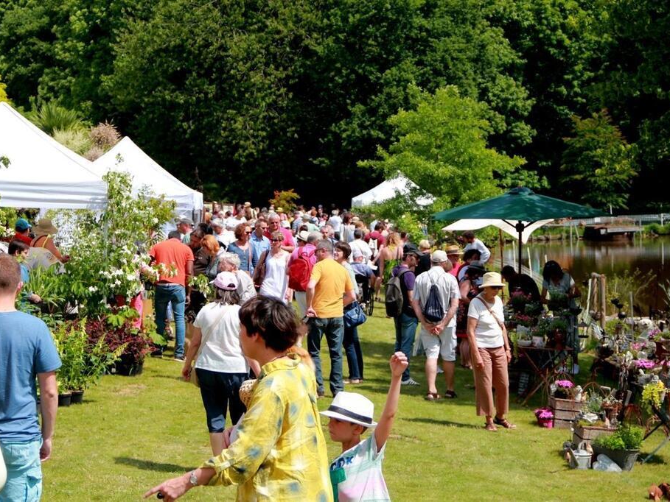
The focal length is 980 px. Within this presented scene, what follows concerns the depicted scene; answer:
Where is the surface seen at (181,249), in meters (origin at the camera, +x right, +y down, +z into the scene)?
(-2.06, -0.02, 13.14)

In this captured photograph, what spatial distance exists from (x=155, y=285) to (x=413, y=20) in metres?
31.1

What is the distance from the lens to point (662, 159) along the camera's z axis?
1611cm

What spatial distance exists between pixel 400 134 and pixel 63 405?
22.3 meters

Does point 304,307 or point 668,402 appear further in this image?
point 304,307

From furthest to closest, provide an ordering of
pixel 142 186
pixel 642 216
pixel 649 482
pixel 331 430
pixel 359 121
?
pixel 642 216
pixel 359 121
pixel 142 186
pixel 649 482
pixel 331 430

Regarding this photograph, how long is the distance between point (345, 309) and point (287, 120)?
3261 cm

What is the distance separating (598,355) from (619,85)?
5362 millimetres

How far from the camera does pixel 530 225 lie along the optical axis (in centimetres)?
1797

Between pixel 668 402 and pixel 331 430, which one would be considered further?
pixel 668 402

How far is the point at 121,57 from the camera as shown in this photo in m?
46.8

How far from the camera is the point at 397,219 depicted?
79.2 feet

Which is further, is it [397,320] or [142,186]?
[142,186]

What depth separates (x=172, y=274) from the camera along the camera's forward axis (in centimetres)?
1265

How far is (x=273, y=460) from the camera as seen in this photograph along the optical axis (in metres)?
3.98

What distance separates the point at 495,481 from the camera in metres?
8.49

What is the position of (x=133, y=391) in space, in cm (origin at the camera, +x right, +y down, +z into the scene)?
(-236, 165, 1143)

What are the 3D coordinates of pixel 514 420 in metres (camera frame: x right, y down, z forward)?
(2.01, 1.90, 11.00)

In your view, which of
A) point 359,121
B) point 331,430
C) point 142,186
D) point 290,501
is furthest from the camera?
point 359,121

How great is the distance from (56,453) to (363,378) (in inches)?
194

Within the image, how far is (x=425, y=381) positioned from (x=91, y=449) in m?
5.47

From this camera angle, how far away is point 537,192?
50428 mm

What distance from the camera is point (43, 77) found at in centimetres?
5475
